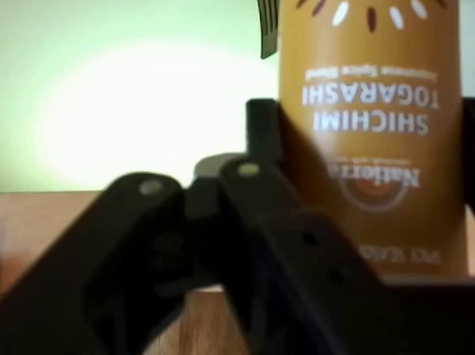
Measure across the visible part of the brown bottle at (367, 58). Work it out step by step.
True size: about 4.4 cm
Edge pixels: (279, 60), (459, 56)
Size in pixels = sqrt((459 - 279)^2 + (60 - 56)^2) = 180 px
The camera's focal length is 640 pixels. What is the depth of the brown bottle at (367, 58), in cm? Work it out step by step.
Depth = focal length * true size / size in pixels = 640 * 4.4 / 180 = 15.6 cm
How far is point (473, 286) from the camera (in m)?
0.10
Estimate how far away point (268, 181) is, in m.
0.12
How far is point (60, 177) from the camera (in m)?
0.60
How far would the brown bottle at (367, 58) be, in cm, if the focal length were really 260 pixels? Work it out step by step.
Depth = focal length * true size / size in pixels = 260 * 4.4 / 180 = 6.4 cm
